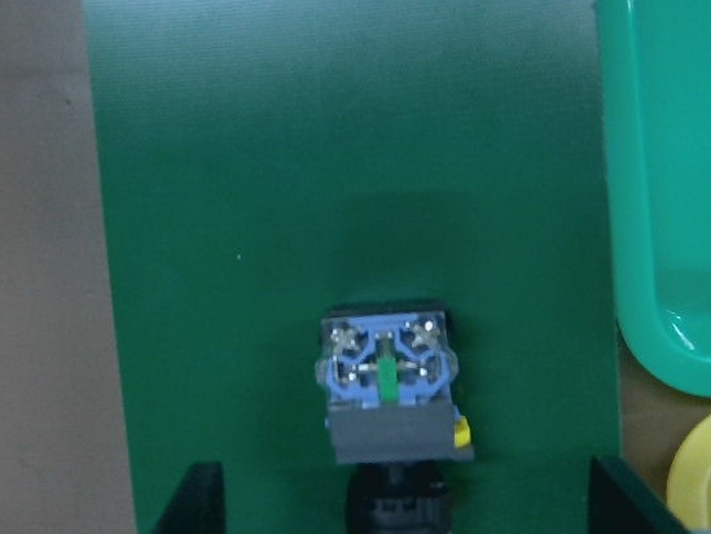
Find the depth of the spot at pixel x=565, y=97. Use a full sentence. Along the camera's viewing axis, the spot at pixel x=565, y=97 is 16.7 centimetres out.
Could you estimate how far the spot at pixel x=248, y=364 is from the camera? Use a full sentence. From the lens, the spot at pixel x=248, y=364 is about 18.0 centimetres away.
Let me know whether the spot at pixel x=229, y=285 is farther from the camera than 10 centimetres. yes
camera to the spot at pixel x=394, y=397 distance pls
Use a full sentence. The depth of the spot at pixel x=394, y=397 is 15.0 centimetres.
